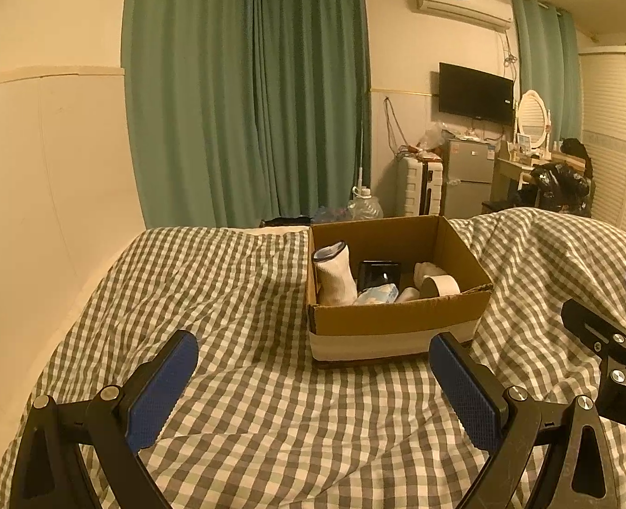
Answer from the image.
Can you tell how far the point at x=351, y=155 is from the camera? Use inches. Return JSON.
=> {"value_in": 90.5}
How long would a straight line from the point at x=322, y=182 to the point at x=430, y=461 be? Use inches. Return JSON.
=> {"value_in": 93.5}
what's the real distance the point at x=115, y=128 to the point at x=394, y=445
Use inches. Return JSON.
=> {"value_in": 37.8}
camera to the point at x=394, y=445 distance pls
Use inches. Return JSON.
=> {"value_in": 8.8}
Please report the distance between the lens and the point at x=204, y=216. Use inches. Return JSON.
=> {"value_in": 53.3}
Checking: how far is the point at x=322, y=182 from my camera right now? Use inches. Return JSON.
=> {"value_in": 95.1}
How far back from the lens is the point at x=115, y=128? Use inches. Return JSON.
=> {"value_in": 24.6}
